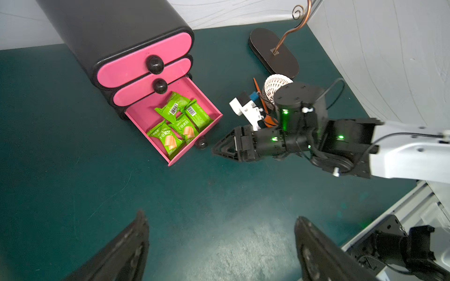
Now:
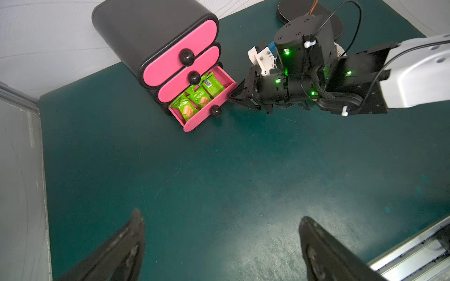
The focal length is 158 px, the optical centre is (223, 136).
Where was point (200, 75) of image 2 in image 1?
[166, 84]
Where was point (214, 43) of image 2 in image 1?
[186, 55]
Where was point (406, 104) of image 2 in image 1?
moved
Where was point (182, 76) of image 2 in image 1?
[146, 82]
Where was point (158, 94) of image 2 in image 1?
[114, 97]
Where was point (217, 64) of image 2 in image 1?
[187, 75]
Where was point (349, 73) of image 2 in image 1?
moved
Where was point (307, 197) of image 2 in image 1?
[256, 219]
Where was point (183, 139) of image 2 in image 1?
[138, 148]
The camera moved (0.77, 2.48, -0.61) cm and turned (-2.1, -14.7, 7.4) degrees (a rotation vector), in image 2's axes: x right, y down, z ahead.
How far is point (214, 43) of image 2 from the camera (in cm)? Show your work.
Same point in image 1: (186, 55)
Lens distortion: small, but non-square pixels can throw off triangulation
Estimated depth ~ 33.4 cm
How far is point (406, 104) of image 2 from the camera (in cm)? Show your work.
Same point in image 1: it moved, so can't triangulate
Estimated depth ~ 18.7 cm
